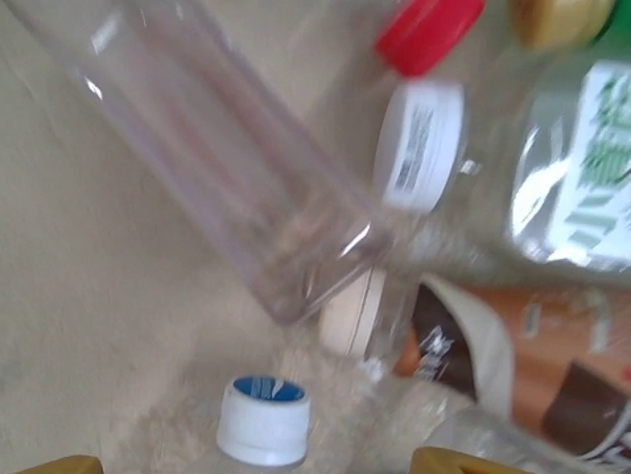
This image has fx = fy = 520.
**Suppose the brown bottle at (551, 359) is rotated so it points at the red cap at (432, 20). Does it then point right or left in the camera's view? Format: JSON**
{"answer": "left"}

**Which vertical line of a 3x3 composition grid lies closer to the brown bottle at (551, 359): left or right? Format: JSON**
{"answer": "right"}

